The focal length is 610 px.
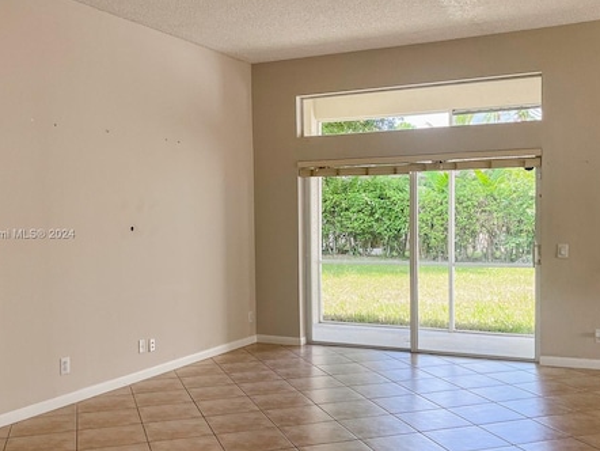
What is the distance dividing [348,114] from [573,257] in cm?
269

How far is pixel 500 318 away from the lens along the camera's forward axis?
236 inches

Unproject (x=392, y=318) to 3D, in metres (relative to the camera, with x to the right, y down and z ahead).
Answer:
(0.99, 0.99, 6.47)

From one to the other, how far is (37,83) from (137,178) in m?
1.16

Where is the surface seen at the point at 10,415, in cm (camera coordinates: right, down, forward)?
(-199, 130, 433)

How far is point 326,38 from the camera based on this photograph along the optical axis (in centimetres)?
589

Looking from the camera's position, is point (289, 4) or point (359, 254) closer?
point (289, 4)

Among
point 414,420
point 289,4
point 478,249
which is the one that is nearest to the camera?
point 414,420

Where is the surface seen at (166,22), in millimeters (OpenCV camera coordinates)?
(-1141, -1740, 5376)

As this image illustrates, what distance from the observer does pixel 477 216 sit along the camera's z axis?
5.97m

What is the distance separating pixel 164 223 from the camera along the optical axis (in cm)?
570

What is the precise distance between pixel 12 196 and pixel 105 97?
3.86 feet

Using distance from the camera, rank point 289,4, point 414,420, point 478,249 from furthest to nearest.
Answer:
point 478,249
point 289,4
point 414,420

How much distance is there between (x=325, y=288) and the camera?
269 inches

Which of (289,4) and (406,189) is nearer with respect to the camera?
(289,4)

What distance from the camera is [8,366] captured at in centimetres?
432

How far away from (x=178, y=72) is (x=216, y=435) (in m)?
3.42

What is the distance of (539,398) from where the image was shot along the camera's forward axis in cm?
455

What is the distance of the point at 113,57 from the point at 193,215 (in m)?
1.63

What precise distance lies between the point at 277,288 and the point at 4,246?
10.3 ft

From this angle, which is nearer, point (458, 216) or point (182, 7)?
point (182, 7)

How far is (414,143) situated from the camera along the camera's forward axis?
20.1 feet

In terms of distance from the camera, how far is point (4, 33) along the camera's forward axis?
4.33 metres
